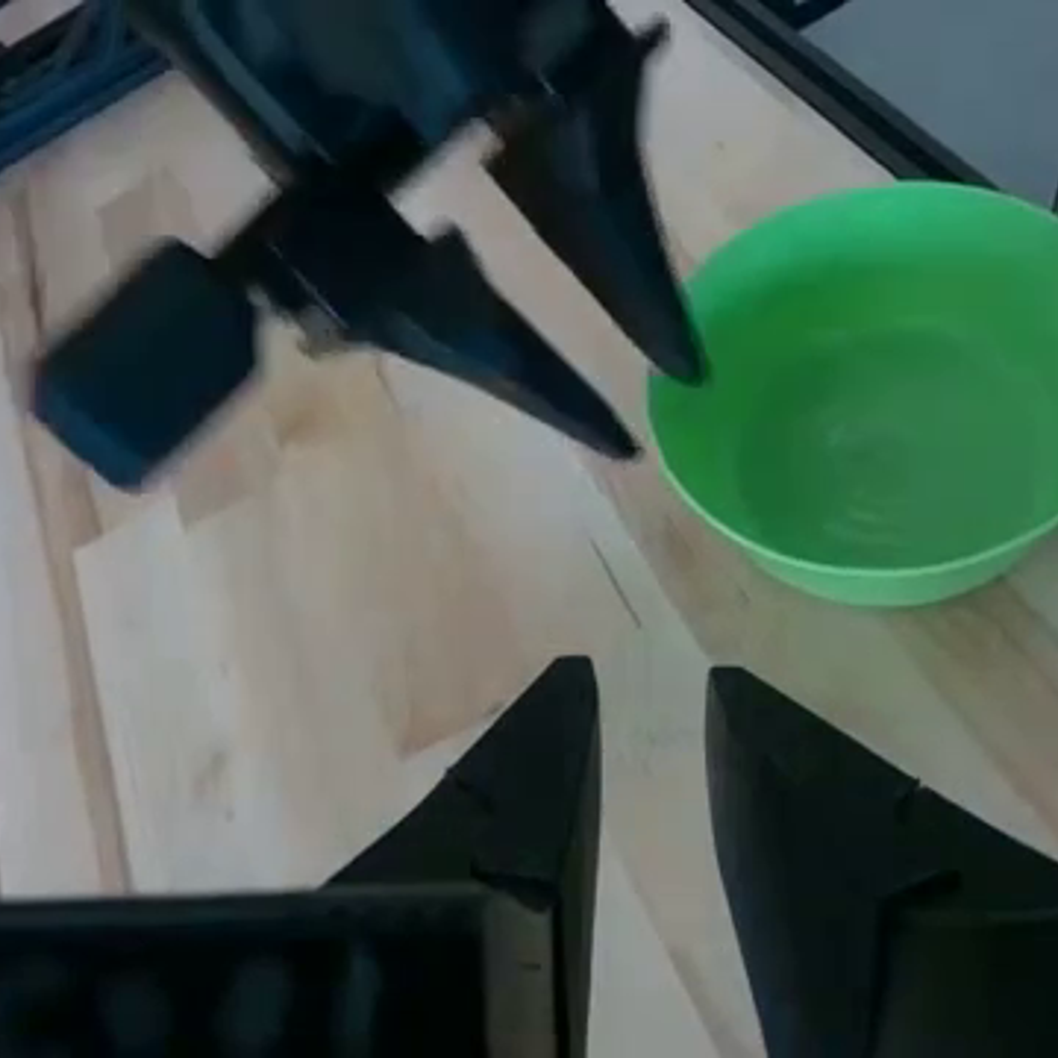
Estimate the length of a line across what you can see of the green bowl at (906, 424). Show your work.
Real size ~ 11.3 cm
Edges: (748, 229), (1049, 531)
Apparent size = sqrt((1049 - 748)**2 + (531 - 229)**2) = 426 px
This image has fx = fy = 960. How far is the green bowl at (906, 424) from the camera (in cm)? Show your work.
Depth = focal length * real size / apparent size = 960 * 11.3 / 426 = 25.5 cm
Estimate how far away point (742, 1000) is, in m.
0.216
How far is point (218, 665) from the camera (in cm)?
30.4
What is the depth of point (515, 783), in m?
0.075
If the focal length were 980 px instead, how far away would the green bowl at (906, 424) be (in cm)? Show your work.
Depth = focal length * real size / apparent size = 980 * 11.3 / 426 = 26.0 cm
